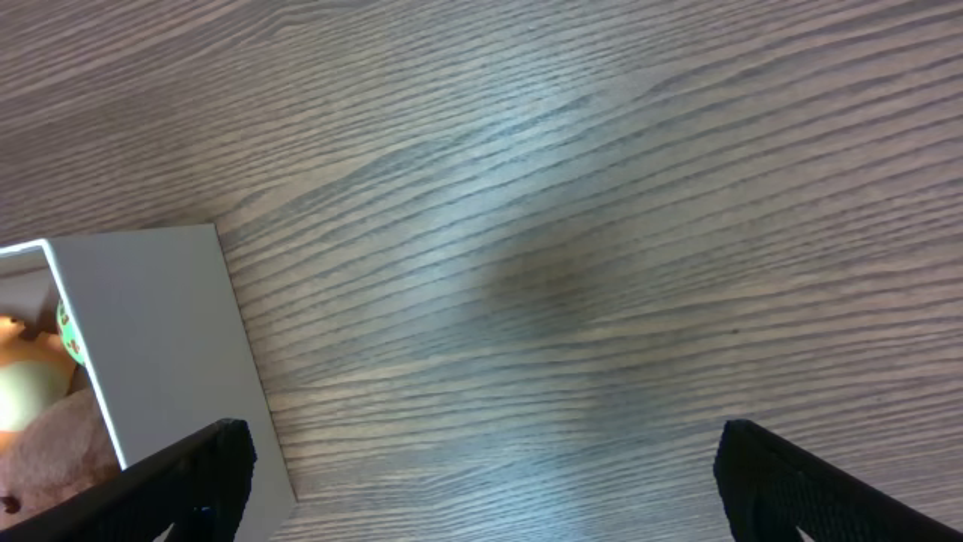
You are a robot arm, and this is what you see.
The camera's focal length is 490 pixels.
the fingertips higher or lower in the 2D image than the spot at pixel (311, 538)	Higher
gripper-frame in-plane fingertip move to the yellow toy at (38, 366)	24.3 cm left and 8.8 cm down
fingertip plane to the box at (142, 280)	13.1 cm
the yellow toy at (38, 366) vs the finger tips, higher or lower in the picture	Higher
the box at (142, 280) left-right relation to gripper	Left
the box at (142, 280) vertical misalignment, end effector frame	2.8 cm down
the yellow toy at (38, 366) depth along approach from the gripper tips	14.6 cm
